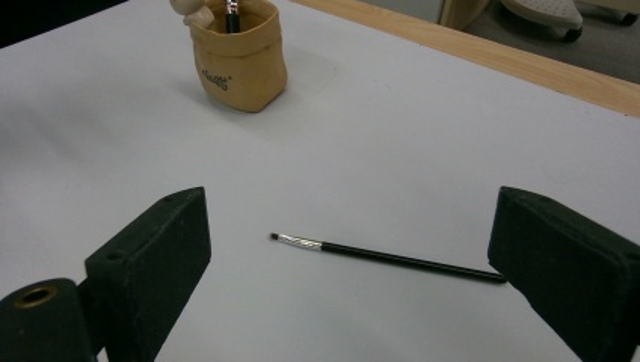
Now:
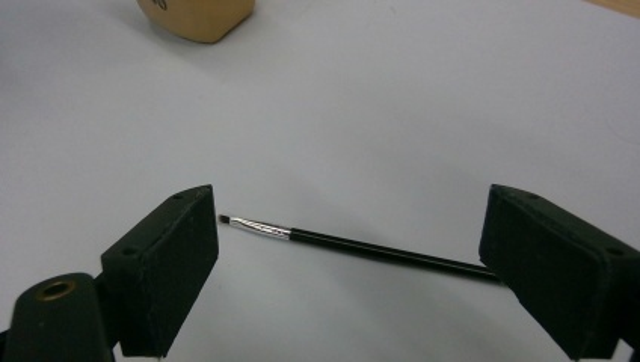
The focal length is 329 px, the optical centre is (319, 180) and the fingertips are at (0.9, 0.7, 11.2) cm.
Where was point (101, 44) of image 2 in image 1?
[173, 113]
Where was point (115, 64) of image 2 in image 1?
[184, 127]
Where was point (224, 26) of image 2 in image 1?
[265, 99]
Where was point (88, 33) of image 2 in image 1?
[162, 105]
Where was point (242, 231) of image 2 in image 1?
[285, 245]
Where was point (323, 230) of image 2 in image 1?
[347, 242]
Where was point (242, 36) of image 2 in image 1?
[278, 107]
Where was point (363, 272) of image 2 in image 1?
[378, 272]
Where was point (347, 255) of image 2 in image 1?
[369, 262]
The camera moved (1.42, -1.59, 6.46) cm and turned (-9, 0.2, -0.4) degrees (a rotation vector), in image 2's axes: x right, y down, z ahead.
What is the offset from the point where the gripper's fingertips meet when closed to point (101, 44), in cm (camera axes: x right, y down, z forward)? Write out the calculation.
Match in image 1: (173, 113)
Lens distortion: small
Without the rotation = (173, 113) rotated by (9, -0.2, 0.4) degrees = (165, 56)
Parallax in x = 165 - 101 = 64 px
Pixels from centre = 165 - 319 = -154 px
Depth = (focal length * move right - pixels from centre * move ahead) / parallax = (329 * 1.42 - (-154) * 6.46) / 64 = (467.18 - (-994.84)) / 64 = 1462.02 / 64 = 22.8 cm
Right of the camera: about -15.2 cm
Down from the camera: about -9.6 cm
Offset = (right, down, depth) - fingertips = (-15.2, -9.6, 22.8) - (0.9, 0.7, 11.2) = (-16.1, -10.3, 11.6) cm
If I closed now, would that point be between the fingertips? no
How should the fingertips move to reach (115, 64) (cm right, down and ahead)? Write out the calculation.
Match in image 1: (184, 127)
Lens distortion: small
Without the rotation = (184, 127) rotated by (9, -0.2, 0.4) degrees = (178, 71)
Parallax in x = 178 - 115 = 63 px
Pixels from centre = 178 - 319 = -141 px
Depth = (focal length * move right - pixels from centre * move ahead) / parallax = (329 * 1.42 - (-141) * 6.46) / 63 = (467.18 - (-910.86)) / 63 = 1378.04 / 63 = 21.9 cm
Right of the camera: about -13.7 cm
Down from the camera: about -7.9 cm
Offset = (right, down, depth) - fingertips = (-13.7, -7.9, 21.9) - (0.9, 0.7, 11.2) = (-14.6, -8.6, 10.7) cm
If I closed now, would that point be between the fingertips? no
